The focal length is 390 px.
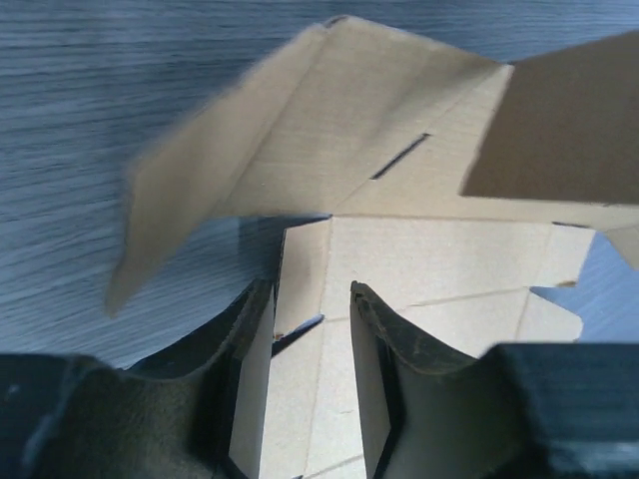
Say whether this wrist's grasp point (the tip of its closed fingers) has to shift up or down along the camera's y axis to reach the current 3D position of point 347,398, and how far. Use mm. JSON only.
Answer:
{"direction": "down", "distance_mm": 64}

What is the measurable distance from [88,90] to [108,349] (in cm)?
8.5

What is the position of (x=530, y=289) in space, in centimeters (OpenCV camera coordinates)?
(15.3, 3.5, 28.3)

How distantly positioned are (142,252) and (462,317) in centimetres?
18.8

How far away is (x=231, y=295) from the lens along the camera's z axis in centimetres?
15.6

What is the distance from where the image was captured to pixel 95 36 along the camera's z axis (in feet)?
0.36

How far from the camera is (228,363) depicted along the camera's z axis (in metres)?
0.07

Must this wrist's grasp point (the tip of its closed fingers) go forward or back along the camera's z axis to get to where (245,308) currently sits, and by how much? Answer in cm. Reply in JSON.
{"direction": "back", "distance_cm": 4.0}

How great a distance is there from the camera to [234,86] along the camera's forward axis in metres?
0.14

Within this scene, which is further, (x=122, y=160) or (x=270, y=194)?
(x=270, y=194)

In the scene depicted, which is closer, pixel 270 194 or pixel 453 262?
pixel 270 194

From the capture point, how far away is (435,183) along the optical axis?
18.1 centimetres

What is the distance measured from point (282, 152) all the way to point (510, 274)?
0.622 ft

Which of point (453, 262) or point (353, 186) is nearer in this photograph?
point (353, 186)

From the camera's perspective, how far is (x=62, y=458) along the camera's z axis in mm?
31

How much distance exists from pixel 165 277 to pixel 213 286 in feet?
0.06

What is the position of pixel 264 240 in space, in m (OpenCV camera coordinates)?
(-0.023, 0.000, 0.158)

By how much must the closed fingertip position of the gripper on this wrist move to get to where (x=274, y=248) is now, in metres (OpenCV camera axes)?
(-0.016, -0.015, 0.012)

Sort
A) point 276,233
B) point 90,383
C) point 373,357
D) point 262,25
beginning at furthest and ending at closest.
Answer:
point 276,233 > point 262,25 > point 373,357 > point 90,383

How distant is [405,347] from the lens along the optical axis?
0.08 meters

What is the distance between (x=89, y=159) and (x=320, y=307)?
108 millimetres

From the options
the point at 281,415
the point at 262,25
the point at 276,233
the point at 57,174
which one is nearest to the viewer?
the point at 57,174

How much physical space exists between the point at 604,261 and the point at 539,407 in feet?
1.28

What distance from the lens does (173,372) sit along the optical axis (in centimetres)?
6.5

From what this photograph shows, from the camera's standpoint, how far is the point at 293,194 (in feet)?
0.49

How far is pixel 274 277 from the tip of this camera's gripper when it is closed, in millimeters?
22

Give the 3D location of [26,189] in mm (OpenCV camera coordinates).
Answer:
(-85, -15, 112)
